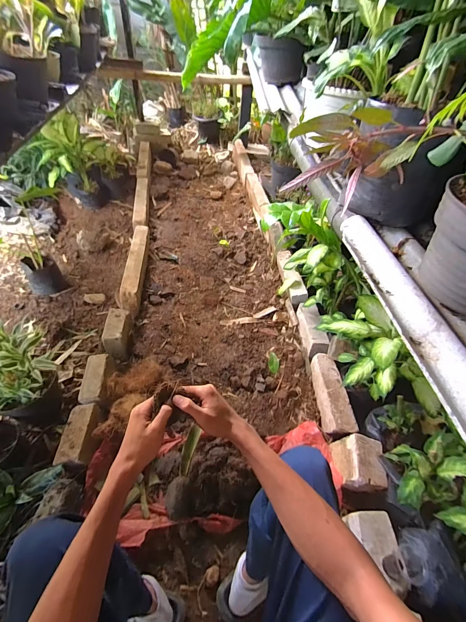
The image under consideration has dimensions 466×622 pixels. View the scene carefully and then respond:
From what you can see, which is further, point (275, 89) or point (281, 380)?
point (275, 89)

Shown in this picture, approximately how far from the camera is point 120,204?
82.53 inches

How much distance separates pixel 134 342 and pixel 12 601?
0.944 m

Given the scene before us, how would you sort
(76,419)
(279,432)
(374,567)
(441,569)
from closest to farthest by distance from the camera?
(374,567)
(441,569)
(76,419)
(279,432)

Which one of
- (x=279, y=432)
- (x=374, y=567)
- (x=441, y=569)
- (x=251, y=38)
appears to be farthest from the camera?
(x=251, y=38)

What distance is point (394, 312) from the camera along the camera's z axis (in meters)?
0.450

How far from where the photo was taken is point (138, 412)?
0.469 m

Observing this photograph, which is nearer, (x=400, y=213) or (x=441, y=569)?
(x=400, y=213)

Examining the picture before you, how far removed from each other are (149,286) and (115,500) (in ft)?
3.923

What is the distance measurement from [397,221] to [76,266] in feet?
5.074

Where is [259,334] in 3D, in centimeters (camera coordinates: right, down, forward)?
(12.2, 10.7, 134.7)

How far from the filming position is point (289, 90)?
1.460 meters

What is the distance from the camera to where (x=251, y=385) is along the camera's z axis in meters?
1.162

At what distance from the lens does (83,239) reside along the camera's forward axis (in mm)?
1657

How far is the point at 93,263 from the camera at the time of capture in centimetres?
164.6

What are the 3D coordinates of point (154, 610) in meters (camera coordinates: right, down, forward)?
(-0.164, 0.626, 0.622)

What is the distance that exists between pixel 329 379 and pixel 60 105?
1477 millimetres

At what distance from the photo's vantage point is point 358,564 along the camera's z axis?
0.370 metres

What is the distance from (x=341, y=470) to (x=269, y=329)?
2.067 feet

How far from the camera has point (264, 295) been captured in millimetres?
1524

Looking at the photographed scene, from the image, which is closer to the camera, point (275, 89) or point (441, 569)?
point (441, 569)

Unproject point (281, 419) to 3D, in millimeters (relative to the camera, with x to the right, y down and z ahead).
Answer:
(177, 399, 1088)

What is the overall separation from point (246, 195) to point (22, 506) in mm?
2040
